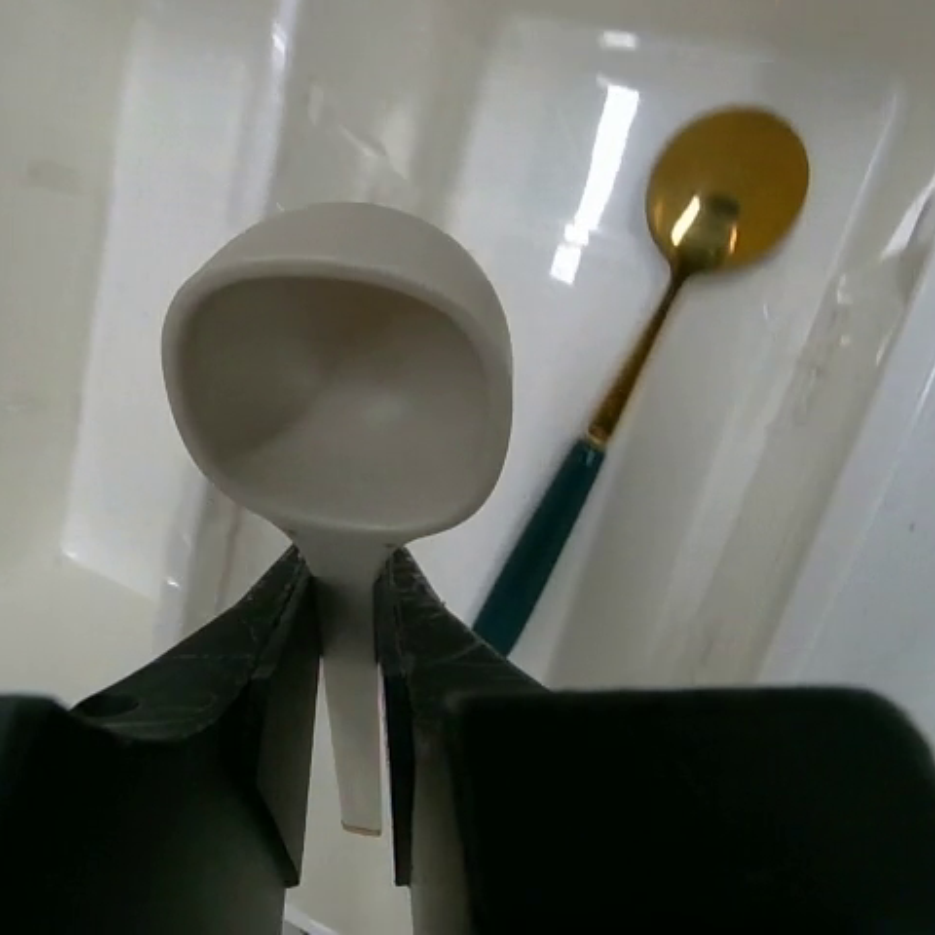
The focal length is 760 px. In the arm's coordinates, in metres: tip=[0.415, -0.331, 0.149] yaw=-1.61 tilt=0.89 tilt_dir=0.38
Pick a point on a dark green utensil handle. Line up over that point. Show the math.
Dark green utensil handle: pixel (519, 585)
Going straight down, the gripper lands at: (517, 493)
Gap right in the picture ≈ 0.002 m
Gap up in the picture ≈ -0.030 m
Picture right, in the arm's axes = (cos(yaw), sin(yaw)) = (cos(-1.61), sin(-1.61)) = (-0.039, -0.999)
Picture up, in the arm's axes = (-sin(yaw), cos(yaw)) = (0.999, -0.039)
Move = gap right × picture right + gap up × picture up = 0.002 × (-0.039, -0.999) + (-0.030) × (0.999, -0.039) = (-0.030, -0.001) m
Target = tip + move = (0.415, -0.331) + (-0.030, -0.001) = (0.385, -0.332) m
Distance to move = √((-0.030)² + (-0.001)²) = 0.030 m
Already lined up (within 0.02 m)? 0.030 ≥ 0.02, so no
